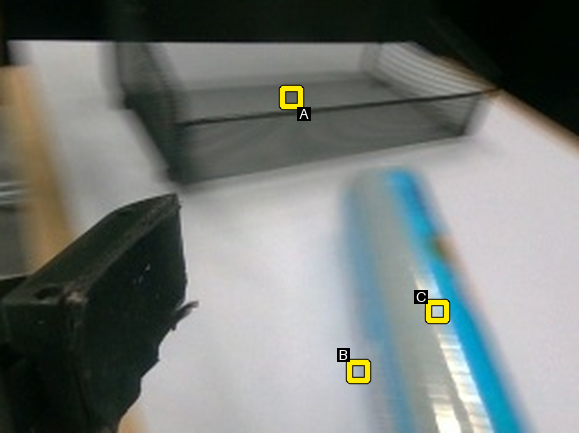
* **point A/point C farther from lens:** point A
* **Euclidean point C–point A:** 0.34 m
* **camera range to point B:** 0.26 m
